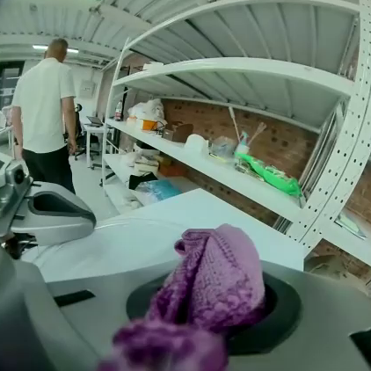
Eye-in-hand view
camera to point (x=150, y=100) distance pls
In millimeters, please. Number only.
1322
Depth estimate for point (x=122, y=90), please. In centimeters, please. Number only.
149.5
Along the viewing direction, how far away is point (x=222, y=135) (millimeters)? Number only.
1146
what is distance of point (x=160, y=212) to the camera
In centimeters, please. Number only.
25.1
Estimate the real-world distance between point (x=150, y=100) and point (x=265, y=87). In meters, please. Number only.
1.220
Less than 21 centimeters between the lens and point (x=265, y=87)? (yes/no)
no
